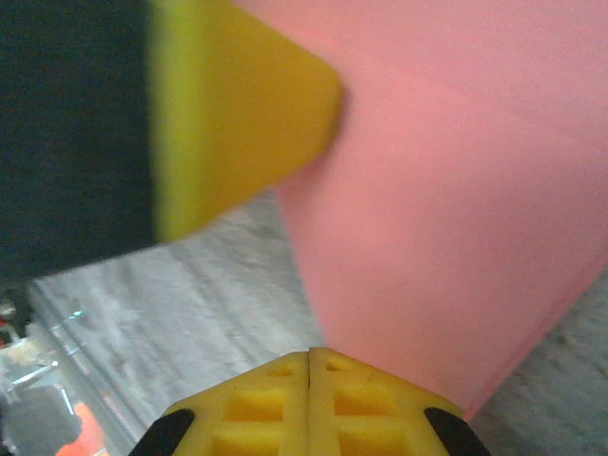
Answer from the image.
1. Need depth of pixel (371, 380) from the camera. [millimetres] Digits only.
74
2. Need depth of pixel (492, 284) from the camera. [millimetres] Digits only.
67
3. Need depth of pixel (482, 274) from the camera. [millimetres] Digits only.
67
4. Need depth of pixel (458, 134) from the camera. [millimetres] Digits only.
63
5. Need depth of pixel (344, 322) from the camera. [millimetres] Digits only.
91
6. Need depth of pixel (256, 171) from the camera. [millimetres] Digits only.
61
